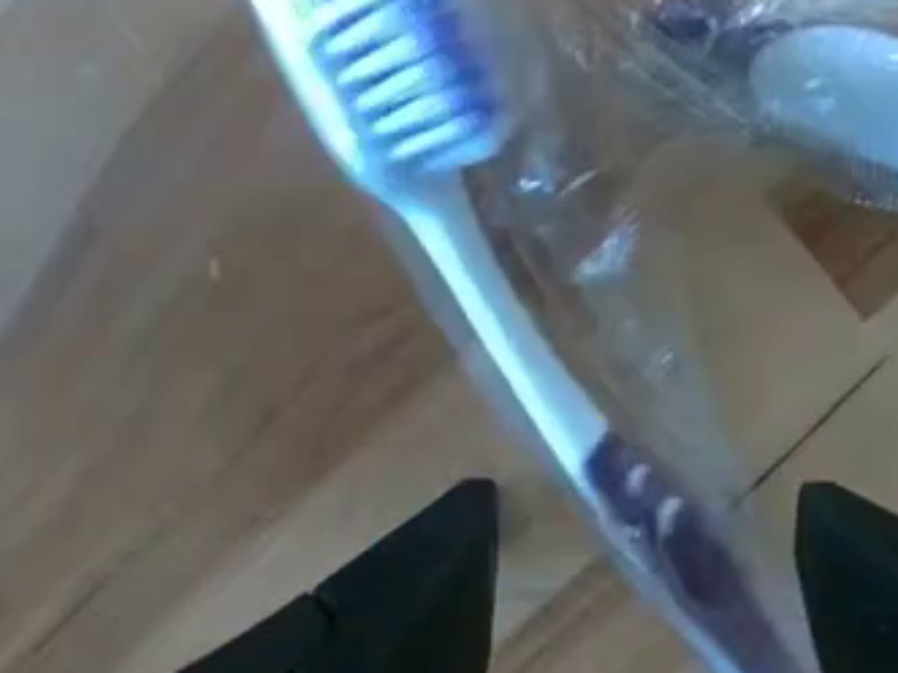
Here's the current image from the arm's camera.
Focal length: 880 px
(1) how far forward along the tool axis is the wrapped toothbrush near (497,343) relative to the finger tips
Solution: 11 millimeters
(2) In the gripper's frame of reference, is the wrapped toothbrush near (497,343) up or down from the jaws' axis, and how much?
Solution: Up by 20 millimeters
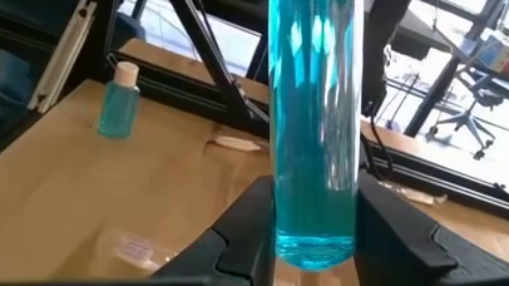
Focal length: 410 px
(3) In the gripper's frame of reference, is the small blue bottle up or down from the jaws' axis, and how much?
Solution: Up by 30 millimeters
